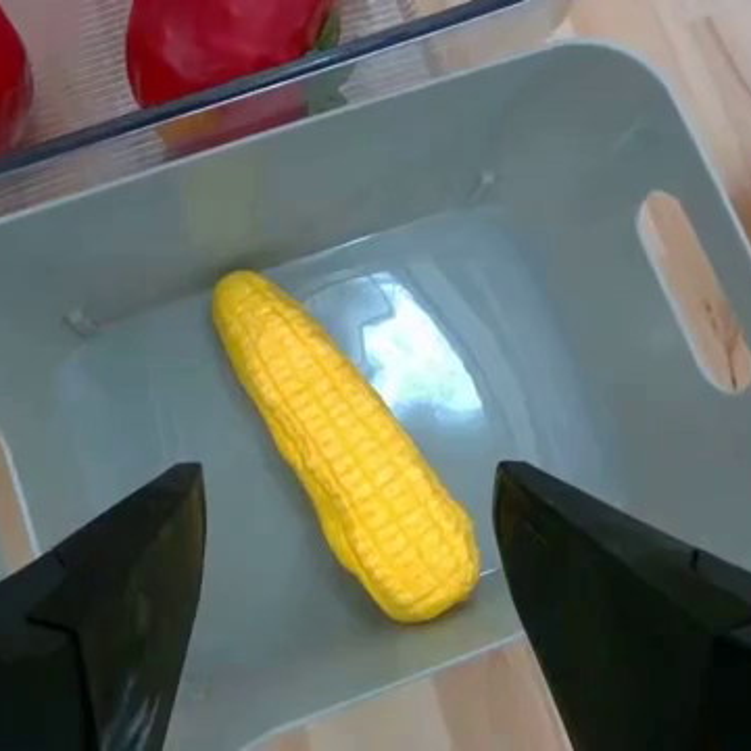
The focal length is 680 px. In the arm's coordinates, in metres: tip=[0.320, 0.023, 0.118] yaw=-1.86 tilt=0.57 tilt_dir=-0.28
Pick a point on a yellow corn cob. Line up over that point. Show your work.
Yellow corn cob: pixel (397, 528)
Spot straight below the gripper: (325, 514)
Gap right in the picture ≈ 0.020 m
Gap up in the picture ≈ -0.003 m
Picture right, in the arm's axes = (cos(yaw), sin(yaw)) = (cos(-1.86), sin(-1.86)) = (-0.285, -0.958)
Picture up, in the arm's axes = (-sin(yaw), cos(yaw)) = (0.958, -0.285)
Move = gap right * picture right + gap up * picture up = 0.020 * (-0.285, -0.958) + (-0.003) * (0.958, -0.285) = (-0.009, -0.018) m
Target = tip + move = (0.320, 0.023) + (-0.009, -0.018) = (0.311, 0.005) m
Length of the move = sqrt((-0.009)^2 + (-0.018)^2) = 0.02012 m
Lined up before moving (within 0.02 m)? 0.02012 >= 0.02, so no
